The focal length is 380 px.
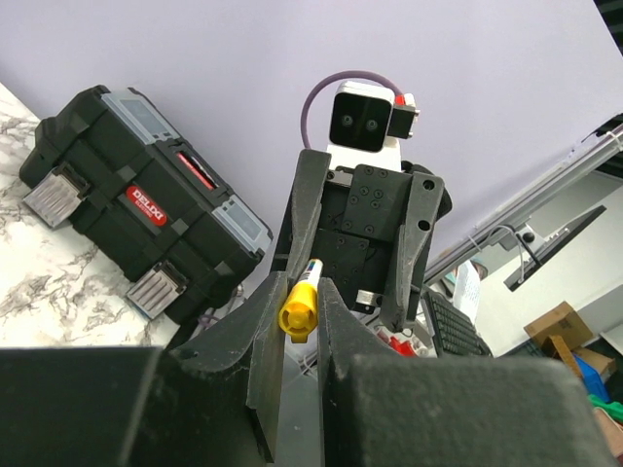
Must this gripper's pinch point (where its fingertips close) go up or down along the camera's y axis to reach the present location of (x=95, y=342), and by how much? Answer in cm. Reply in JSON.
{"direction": "down", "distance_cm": 13.6}

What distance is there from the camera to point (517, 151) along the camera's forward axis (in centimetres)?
77.3

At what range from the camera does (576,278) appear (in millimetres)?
2637

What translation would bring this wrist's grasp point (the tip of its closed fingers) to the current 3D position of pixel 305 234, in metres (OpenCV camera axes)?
(0.001, -0.021, 0.065)

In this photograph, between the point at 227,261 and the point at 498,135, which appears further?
the point at 498,135

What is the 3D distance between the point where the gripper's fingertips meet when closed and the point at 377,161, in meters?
0.163

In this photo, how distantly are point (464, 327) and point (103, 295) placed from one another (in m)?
0.794

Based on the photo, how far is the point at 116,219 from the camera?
63.2 cm

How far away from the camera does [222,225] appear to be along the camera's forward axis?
2.130 feet

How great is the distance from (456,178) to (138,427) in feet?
2.757

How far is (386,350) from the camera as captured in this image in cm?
7.9

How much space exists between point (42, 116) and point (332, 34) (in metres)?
0.630

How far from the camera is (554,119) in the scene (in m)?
0.749

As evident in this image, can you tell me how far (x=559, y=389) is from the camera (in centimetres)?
3.4

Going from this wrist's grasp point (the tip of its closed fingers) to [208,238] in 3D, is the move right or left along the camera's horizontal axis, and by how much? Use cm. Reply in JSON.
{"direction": "left", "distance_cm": 17.2}

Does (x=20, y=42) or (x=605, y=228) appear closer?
(x=20, y=42)

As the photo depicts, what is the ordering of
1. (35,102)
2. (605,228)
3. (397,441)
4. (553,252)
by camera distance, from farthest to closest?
(605,228) > (35,102) > (553,252) > (397,441)

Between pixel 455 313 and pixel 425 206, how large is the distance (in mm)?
742

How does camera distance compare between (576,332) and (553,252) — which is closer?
(553,252)

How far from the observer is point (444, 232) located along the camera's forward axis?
83.4cm

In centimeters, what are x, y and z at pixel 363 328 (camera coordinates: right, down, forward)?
(1.2, 2.2, 9.3)

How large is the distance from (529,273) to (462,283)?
1.264ft

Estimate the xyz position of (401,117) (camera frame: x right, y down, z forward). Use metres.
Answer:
(0.061, -0.085, 0.268)

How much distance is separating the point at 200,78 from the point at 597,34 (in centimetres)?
75.7

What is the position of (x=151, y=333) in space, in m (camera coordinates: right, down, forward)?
(-0.280, 0.164, 0.652)

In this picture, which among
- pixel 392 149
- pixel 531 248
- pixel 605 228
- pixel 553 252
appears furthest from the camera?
pixel 605 228

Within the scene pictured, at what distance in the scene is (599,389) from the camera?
7.102 feet
